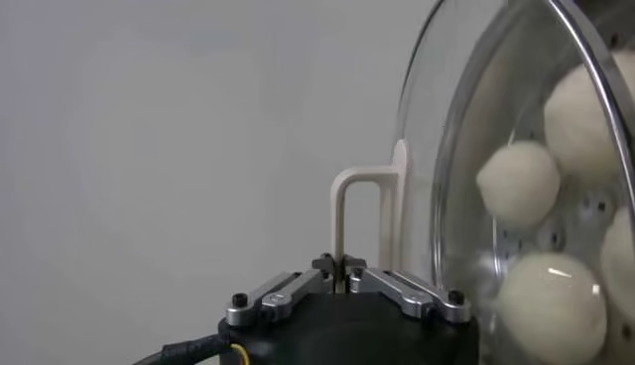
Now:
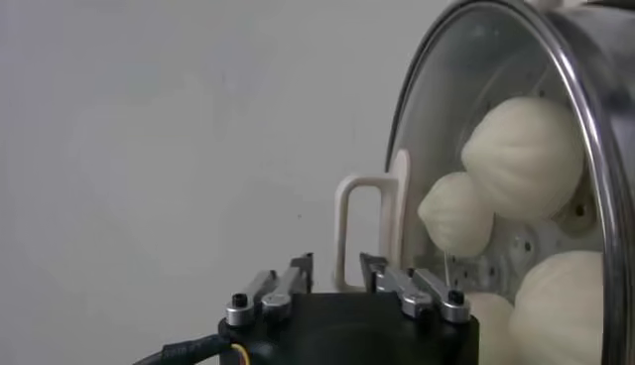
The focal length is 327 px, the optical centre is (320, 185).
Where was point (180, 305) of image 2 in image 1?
[211, 272]
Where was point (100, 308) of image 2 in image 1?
[135, 268]
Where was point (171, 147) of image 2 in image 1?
[219, 115]
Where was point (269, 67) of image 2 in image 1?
[321, 44]
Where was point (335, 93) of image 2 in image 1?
[383, 74]
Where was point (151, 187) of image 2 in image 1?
[195, 153]
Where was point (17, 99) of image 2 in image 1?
[80, 58]
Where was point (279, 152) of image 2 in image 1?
[322, 127]
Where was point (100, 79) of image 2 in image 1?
[159, 44]
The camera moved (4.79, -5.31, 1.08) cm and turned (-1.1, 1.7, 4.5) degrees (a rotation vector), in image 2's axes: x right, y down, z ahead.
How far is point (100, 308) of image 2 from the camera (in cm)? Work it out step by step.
Match in image 1: (135, 268)
Lens distortion: small
With the camera's turn undone = (135, 268) rotated by (1.1, -1.7, -4.5) degrees = (130, 277)
Parallax in y = 277 - 308 = -31 px
Pixels from centre = 277 - 185 = 92 px
Depth = (focal length · move down - pixels from centre · move ahead) / parallax = (327 · (-5.31) - 92 · 1.08) / (-31) = (-1736.37 - 99.36) / (-31) = -1835.73 / (-31) = 59.2 cm
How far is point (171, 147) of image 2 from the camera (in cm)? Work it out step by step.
Match in image 1: (219, 115)
Lens distortion: small
With the camera's turn undone = (219, 115) rotated by (1.1, -1.7, -4.5) degrees = (202, 116)
Parallax in x = 202 - 171 = 31 px
Pixels from centre = 202 - 320 = -118 px
Depth = (focal length · move right - pixels from centre · move ahead) / parallax = (327 · 4.79 - (-118) · 1.08) / 31 = (1566.33 - (-127.44)) / 31 = 1693.77 / 31 = 54.6 cm
